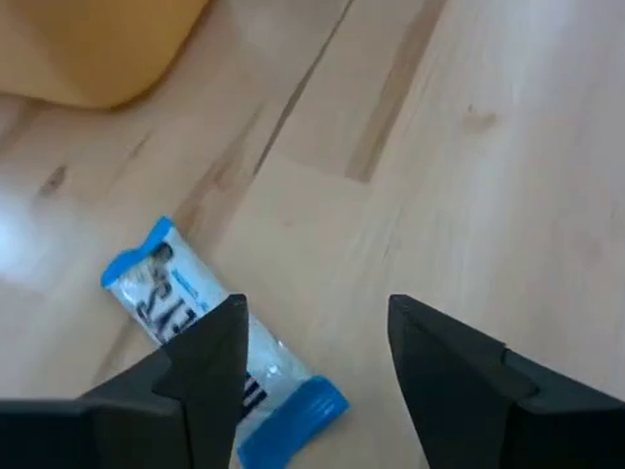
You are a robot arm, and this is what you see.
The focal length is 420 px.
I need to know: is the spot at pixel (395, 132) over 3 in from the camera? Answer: yep
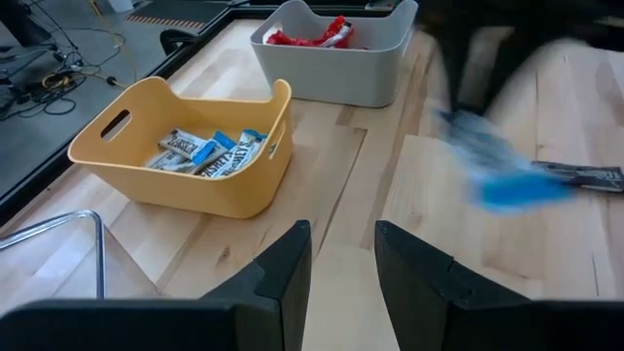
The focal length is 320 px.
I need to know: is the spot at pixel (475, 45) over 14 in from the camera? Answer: nope
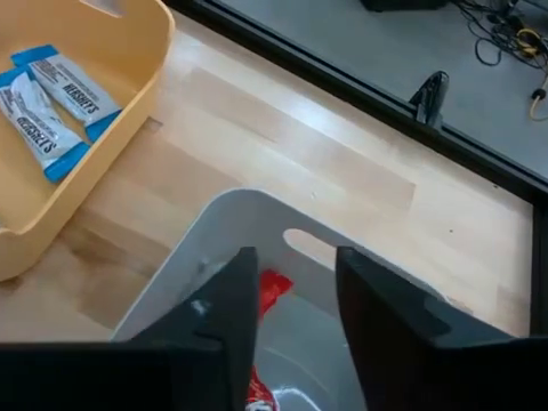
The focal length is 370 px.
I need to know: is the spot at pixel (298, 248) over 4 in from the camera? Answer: yep
